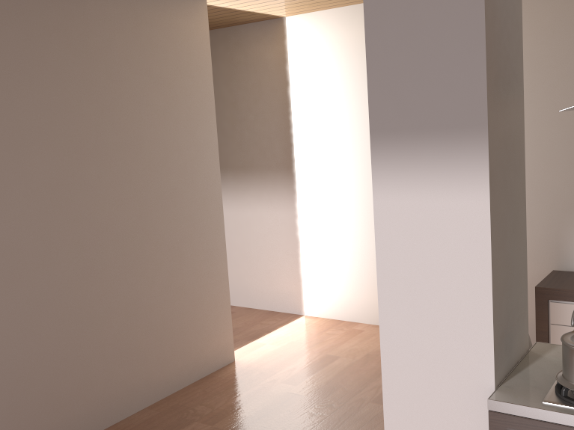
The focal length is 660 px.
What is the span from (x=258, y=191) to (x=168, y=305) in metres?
2.02

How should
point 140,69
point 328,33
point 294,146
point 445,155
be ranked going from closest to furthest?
point 445,155
point 140,69
point 328,33
point 294,146

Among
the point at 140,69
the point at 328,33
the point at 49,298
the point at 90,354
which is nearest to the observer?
the point at 49,298

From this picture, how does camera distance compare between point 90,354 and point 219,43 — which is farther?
point 219,43

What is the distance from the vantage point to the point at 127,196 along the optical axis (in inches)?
164

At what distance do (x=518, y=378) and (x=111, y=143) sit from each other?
2.79 meters

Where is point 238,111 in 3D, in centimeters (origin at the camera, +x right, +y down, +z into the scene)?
(-46, -98, 624)

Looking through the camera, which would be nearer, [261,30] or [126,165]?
[126,165]

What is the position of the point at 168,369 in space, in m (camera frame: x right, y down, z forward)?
(-0.80, 1.05, 4.52)

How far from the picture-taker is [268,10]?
5413 mm

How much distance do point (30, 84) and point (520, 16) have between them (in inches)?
101

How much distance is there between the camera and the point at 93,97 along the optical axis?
3.93 m

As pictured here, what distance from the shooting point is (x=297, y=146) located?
5.93 meters

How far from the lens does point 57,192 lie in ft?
12.3

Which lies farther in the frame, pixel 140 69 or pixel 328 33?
pixel 328 33

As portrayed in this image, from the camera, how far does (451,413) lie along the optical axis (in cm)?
223

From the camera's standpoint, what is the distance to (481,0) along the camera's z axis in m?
1.96

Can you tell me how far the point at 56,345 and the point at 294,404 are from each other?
1.51m

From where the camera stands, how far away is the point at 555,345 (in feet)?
8.15

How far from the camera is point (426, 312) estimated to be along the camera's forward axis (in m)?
2.22

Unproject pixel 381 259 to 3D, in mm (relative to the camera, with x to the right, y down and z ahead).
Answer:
(324, 154, 2286)

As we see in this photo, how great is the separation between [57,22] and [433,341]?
2767 mm

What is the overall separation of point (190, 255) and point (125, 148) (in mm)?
934
